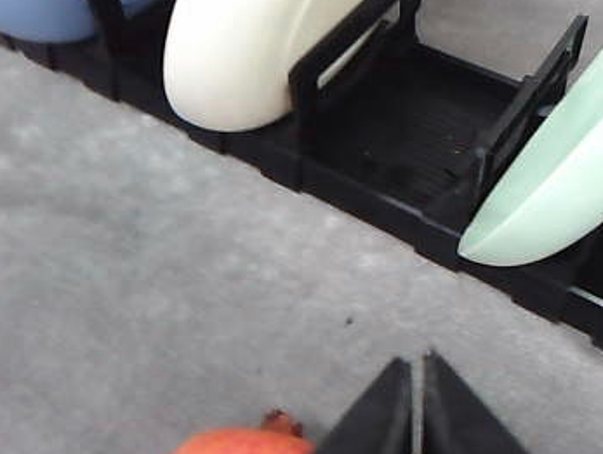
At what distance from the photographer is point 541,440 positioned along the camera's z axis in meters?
0.306

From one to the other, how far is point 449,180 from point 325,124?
0.070 meters

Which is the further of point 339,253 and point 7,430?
point 339,253

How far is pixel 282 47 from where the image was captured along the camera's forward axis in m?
0.315

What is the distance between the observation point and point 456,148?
401 mm

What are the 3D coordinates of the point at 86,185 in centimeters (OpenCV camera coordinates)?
(-10.7, -2.1, 41.5)

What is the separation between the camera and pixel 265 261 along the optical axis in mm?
375

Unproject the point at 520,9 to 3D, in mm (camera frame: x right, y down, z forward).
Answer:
(135, -135, 471)

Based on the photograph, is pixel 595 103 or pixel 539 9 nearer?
pixel 595 103

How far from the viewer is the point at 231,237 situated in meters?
0.385

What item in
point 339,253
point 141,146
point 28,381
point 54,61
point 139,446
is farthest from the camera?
point 54,61

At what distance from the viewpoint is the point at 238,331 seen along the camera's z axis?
1.160 feet

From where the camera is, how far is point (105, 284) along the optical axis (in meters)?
0.376

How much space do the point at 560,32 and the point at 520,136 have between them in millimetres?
135

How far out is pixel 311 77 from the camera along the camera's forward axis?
35.2 cm

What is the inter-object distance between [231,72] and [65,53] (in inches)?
6.90

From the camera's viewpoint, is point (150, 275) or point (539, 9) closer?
point (150, 275)

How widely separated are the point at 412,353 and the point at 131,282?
133 millimetres

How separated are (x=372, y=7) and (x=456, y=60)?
7.0 cm

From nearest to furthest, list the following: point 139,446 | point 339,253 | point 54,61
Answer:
point 139,446
point 339,253
point 54,61

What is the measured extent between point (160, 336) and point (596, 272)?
0.189 metres

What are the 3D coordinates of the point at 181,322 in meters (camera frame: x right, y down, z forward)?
(-0.052, 0.042, 0.360)

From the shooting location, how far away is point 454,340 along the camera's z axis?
0.338 meters
